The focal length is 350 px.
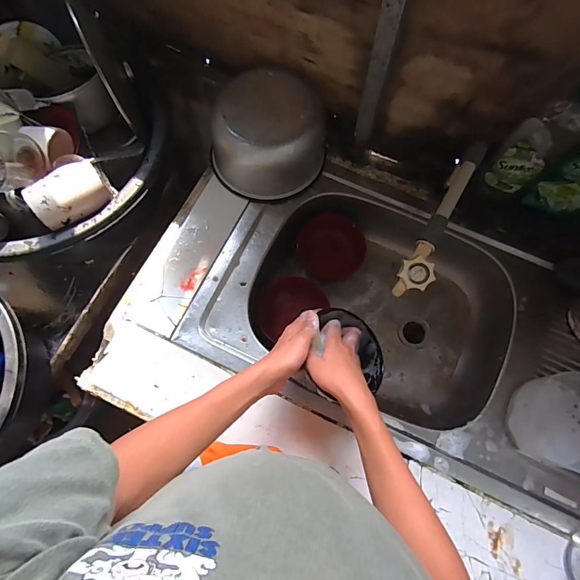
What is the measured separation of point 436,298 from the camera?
29.79 inches

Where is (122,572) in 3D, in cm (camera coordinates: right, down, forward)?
(-7.3, 12.3, 15.4)

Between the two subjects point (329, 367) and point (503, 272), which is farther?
point (503, 272)

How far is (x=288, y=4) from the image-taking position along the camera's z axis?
0.56 m

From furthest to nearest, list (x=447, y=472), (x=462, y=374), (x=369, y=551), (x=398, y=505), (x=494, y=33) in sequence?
(x=462, y=374) > (x=447, y=472) > (x=494, y=33) > (x=398, y=505) > (x=369, y=551)

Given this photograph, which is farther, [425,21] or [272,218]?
[272,218]

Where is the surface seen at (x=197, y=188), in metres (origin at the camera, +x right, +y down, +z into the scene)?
(-0.187, -0.205, 0.718)

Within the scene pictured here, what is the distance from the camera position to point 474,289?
0.74 metres

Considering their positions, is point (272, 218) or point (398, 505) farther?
point (272, 218)

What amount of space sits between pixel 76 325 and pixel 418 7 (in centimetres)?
86.4

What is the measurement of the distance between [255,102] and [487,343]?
62.5cm

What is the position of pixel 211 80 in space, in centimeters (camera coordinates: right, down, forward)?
(-18.0, -47.7, 80.6)

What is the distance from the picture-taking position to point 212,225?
68.8 centimetres

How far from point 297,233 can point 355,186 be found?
15.1cm

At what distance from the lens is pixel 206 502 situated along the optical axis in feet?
0.76

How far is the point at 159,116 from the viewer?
2.278 feet

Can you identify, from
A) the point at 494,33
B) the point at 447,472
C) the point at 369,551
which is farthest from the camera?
the point at 447,472

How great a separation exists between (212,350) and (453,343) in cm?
49.7

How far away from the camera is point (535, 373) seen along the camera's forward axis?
60.0 centimetres

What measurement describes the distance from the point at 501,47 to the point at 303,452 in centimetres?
65.6

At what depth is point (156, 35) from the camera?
0.81 m

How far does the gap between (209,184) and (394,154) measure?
0.40 meters

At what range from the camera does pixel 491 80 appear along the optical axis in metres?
0.53
